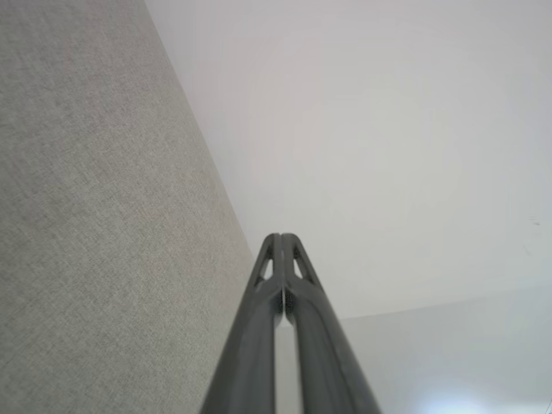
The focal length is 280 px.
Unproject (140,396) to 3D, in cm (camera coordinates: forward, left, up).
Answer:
(19.9, 9.5, -13.2)

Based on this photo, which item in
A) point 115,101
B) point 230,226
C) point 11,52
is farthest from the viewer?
point 230,226

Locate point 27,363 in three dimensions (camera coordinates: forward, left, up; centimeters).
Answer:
(14.0, 12.4, -7.9)

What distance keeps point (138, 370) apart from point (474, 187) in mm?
633

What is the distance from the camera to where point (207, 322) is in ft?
0.958

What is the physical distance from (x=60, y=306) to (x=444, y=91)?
58.4 centimetres

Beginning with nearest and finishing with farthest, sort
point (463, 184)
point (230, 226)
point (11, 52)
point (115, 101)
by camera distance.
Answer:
point (11, 52) → point (115, 101) → point (230, 226) → point (463, 184)

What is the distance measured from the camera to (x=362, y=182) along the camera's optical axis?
2.015ft

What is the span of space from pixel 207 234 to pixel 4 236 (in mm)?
203

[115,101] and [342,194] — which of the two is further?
[342,194]

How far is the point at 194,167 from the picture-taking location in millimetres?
346

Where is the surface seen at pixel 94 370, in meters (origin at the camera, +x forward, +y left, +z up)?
(0.172, 0.110, -0.098)

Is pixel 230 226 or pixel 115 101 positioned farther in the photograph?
pixel 230 226

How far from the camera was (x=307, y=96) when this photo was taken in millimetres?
535

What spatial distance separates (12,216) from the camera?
14.5 centimetres

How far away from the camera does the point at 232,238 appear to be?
0.420 m

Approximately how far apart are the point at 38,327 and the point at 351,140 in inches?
21.27

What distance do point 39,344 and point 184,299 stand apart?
12.4 cm

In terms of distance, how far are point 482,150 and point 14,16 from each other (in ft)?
2.134

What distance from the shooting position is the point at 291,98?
0.541m

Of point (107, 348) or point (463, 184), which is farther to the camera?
point (463, 184)

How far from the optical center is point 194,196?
0.326 m

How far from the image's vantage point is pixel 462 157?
0.532 metres
